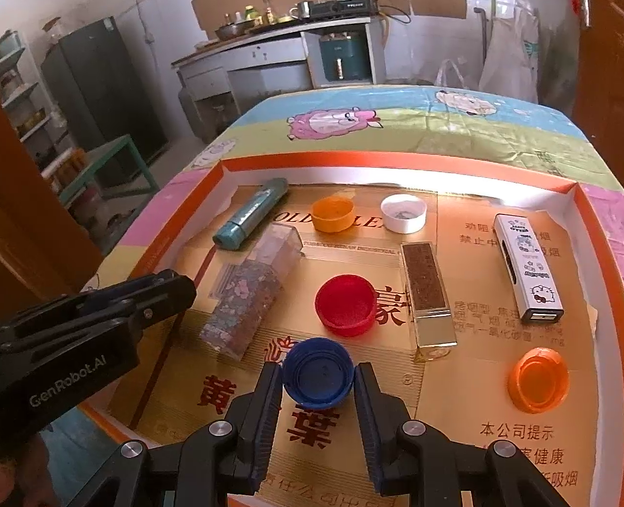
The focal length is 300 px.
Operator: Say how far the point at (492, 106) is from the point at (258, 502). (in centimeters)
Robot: 49.4 centimeters
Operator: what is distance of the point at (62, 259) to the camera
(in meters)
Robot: 0.218 meters
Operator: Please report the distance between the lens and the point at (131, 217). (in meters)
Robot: 1.463 meters
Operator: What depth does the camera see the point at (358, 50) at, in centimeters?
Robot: 130.7 centimeters
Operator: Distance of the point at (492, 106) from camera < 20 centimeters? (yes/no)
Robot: no
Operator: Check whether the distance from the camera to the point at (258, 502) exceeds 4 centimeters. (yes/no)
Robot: yes
